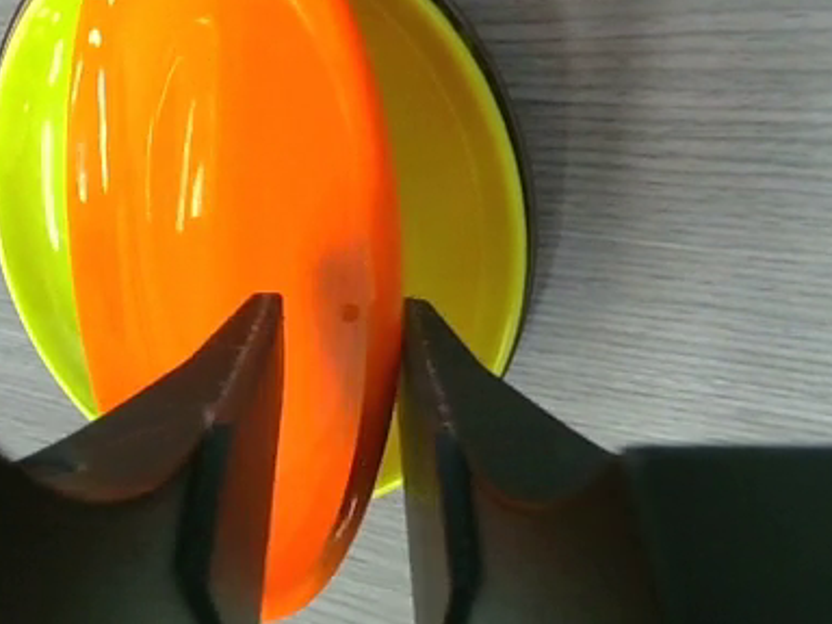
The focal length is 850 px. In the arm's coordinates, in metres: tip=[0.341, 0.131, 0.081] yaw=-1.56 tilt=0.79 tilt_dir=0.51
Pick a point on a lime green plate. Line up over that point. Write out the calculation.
Lime green plate: at (447, 170)
Where the gripper would land: (336, 313)
Offset right in the picture: about 0.007 m
Offset up in the picture: about 0.021 m
Picture right, in the arm's axes = (cos(yaw), sin(yaw)) = (cos(-1.56), sin(-1.56)) = (0.011, -1.000)
Picture up, in the arm's axes = (-sin(yaw), cos(yaw)) = (1.000, 0.011)
Move = offset right * picture right + offset up * picture up = 0.007 * (0.011, -1.000) + 0.021 * (1.000, 0.011) = (0.021, -0.007) m
Goal = tip + move = (0.341, 0.131) + (0.021, -0.007) = (0.362, 0.124) m
Distance to move = sqrt(0.021^2 + (-0.007)^2) = 0.022 m
Lined up to begin with (within 0.02 m)? 0.022 >= 0.02, so no
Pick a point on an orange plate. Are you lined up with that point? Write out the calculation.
Orange plate: at (198, 83)
Where the gripper would land: (336, 313)
Offset right in the picture: about -0.040 m
Offset up in the picture: about 0.037 m
Picture right, in the arm's axes = (cos(yaw), sin(yaw)) = (cos(-1.56), sin(-1.56)) = (0.011, -1.000)
Picture up, in the arm's axes = (-sin(yaw), cos(yaw)) = (1.000, 0.011)
Move = offset right * picture right + offset up * picture up = -0.040 * (0.011, -1.000) + 0.037 * (1.000, 0.011) = (0.037, 0.040) m
Goal = tip + move = (0.341, 0.131) + (0.037, 0.040) = (0.378, 0.171) m
Distance to move = sqrt(0.037^2 + 0.040^2) = 0.054 m
Lined up (within 0.02 m)? 0.054 >= 0.02, so no
